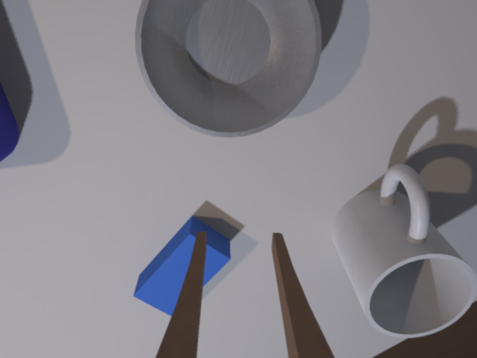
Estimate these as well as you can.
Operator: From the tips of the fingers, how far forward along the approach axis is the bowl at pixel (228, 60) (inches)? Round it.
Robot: 6 inches
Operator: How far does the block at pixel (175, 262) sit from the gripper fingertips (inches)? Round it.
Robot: 7 inches
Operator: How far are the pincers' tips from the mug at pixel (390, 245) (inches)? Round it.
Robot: 6 inches
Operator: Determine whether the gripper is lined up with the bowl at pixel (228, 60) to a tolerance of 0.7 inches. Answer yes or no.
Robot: no
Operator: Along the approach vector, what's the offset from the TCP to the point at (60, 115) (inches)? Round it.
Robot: 6 inches
